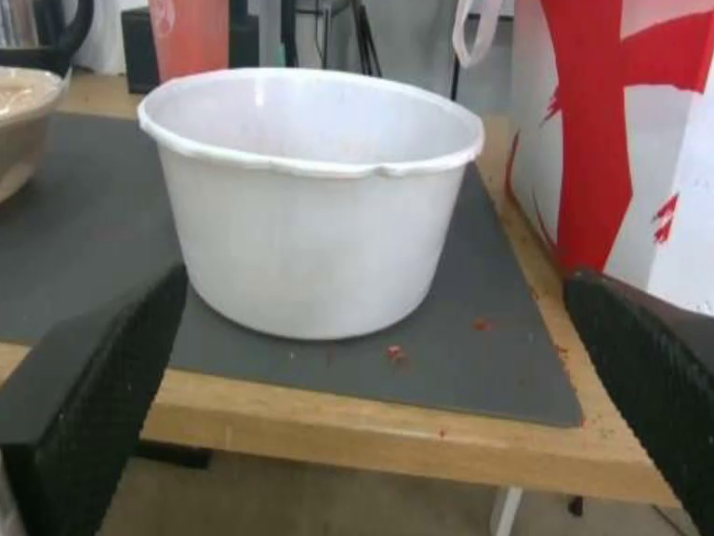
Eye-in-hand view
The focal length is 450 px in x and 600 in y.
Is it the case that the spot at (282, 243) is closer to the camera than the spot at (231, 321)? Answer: yes
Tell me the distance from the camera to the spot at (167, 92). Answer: Around 32.1 centimetres.
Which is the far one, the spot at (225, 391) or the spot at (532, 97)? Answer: The spot at (532, 97) is further.
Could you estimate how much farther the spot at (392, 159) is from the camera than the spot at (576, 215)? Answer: 6.9 centimetres behind.
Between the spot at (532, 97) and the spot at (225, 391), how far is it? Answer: The distance is about 29.9 centimetres.
